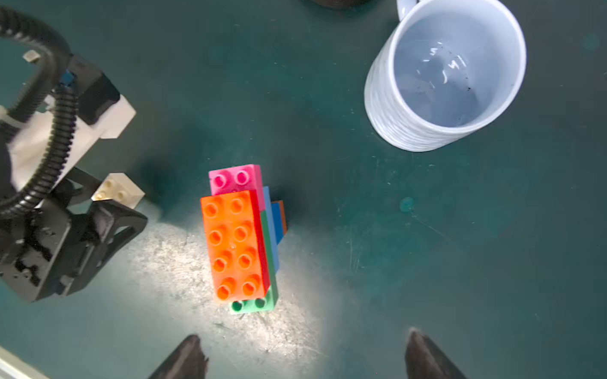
is the surface at (512, 226) closer than 20 cm to the camera
nope
Does the surface at (187, 42) fall at a range of less than 10 cm from the camera?
nope
Please determine how far apart the surface at (187, 42) and the surface at (144, 130) are. Use a full sentence.
Going straight from the surface at (187, 42) to the surface at (144, 130) covers 9.9 cm.
camera to the surface at (144, 130) distance pls
Use a full sentence.
The photo places the surface at (144, 130) at a depth of 30.6 cm.
